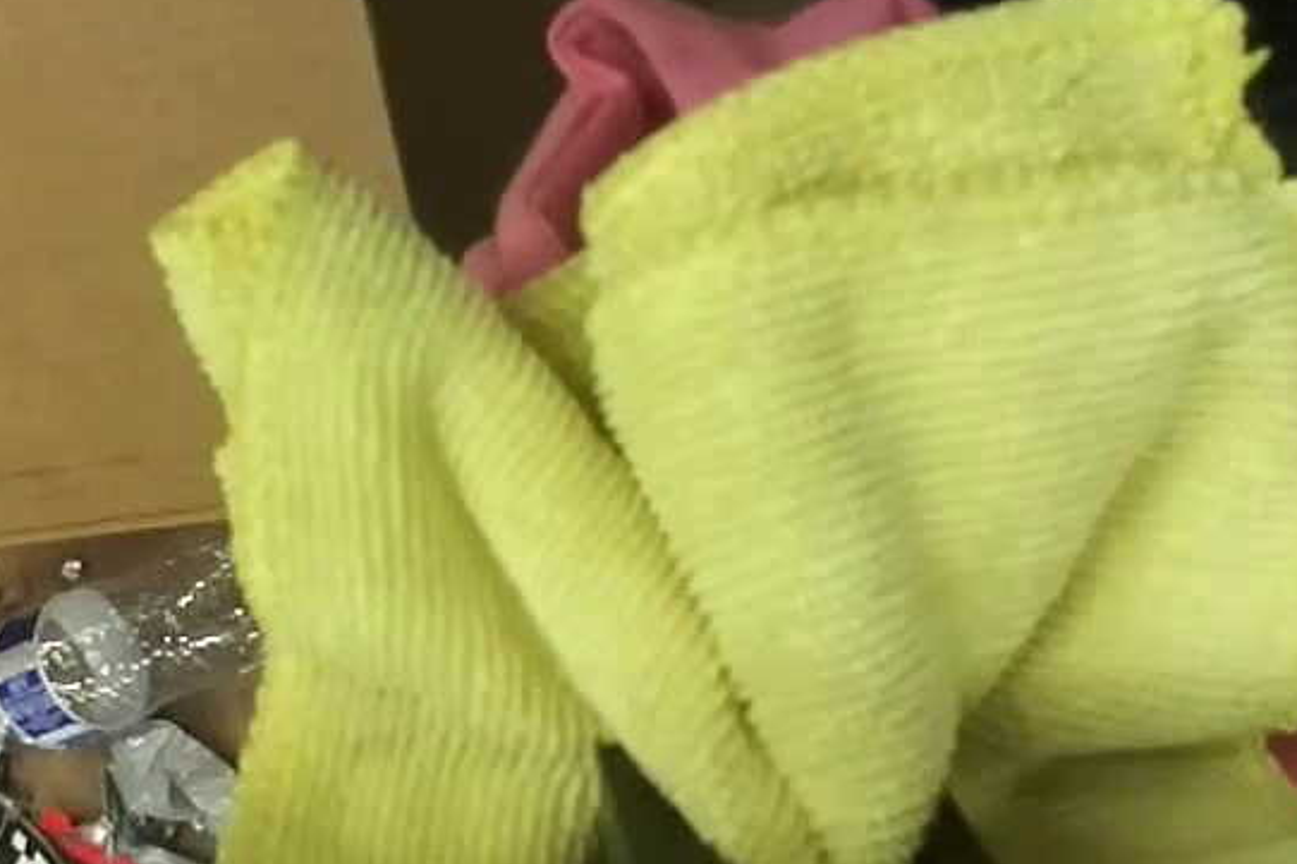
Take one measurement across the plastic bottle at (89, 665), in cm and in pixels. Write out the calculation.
Physical size ≈ 6.6 cm
Endpoints: (63, 591), (113, 730)
Size in the image = √((113 - 63)² + (730 - 591)²) = 148 px
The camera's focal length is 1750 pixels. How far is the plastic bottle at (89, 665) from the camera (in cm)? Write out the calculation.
Distance from the camera = focal length × physical size / size in the image = 1750 × 6.6 / 148 = 78.0 cm
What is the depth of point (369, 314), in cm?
15.0
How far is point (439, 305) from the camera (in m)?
0.151
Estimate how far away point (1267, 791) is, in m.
0.154
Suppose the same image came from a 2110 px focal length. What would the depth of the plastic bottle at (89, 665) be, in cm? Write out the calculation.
Distance from the camera = focal length × physical size / size in the image = 2110 × 6.6 / 148 = 94.1 cm
